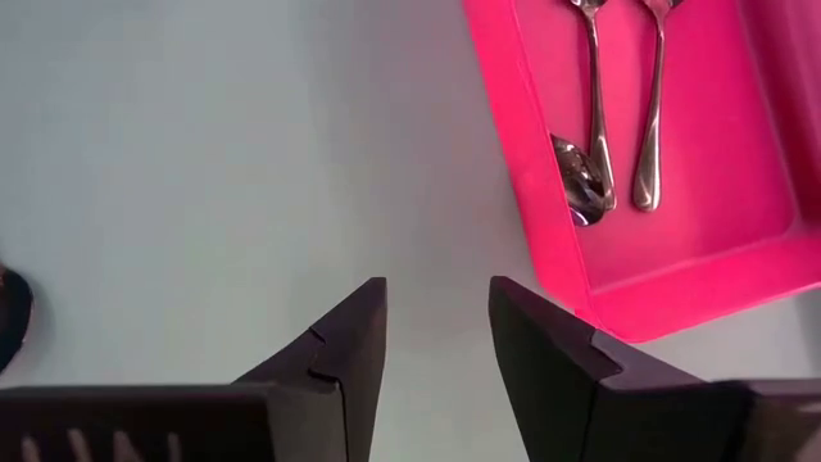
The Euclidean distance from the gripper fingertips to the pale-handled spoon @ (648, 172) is 198 millimeters.
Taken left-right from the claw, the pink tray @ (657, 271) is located 138 millimeters to the right.
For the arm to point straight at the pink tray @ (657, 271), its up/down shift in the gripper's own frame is 54 millimeters down.
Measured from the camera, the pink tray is 249 millimeters away.
